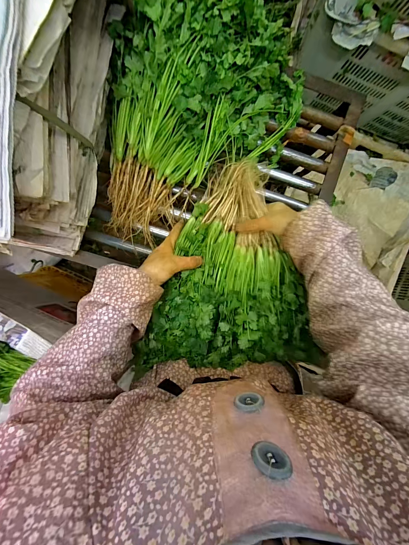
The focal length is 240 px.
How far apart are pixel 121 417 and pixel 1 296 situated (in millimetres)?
445

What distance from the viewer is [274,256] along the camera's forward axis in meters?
0.43

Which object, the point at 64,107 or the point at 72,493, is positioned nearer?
the point at 72,493

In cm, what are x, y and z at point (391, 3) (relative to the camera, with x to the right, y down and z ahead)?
(41.9, -60.2, 53.8)

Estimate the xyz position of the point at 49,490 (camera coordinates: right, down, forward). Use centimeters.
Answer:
(-10.3, 14.5, 15.9)

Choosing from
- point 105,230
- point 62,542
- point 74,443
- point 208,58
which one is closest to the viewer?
point 62,542

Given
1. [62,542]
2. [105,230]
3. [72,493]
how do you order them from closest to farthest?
[62,542]
[72,493]
[105,230]

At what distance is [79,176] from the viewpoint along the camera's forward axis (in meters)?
0.38

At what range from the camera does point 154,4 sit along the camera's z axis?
1.151 feet

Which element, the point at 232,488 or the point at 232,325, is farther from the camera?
the point at 232,325

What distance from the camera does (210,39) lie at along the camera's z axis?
367mm

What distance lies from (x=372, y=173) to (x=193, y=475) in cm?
109.5

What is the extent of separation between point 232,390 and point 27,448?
18.6 cm

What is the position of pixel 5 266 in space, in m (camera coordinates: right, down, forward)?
(-1.005, -0.029, 1.214)

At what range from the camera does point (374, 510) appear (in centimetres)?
15.8

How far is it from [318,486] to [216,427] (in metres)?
0.07

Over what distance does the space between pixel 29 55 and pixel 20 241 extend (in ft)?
0.89

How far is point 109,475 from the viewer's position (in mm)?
182

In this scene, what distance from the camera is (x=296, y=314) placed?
1.363ft

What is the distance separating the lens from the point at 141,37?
0.36 metres

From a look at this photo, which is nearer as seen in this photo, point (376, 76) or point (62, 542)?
point (62, 542)

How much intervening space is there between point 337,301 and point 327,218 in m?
0.12

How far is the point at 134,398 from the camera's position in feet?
0.87
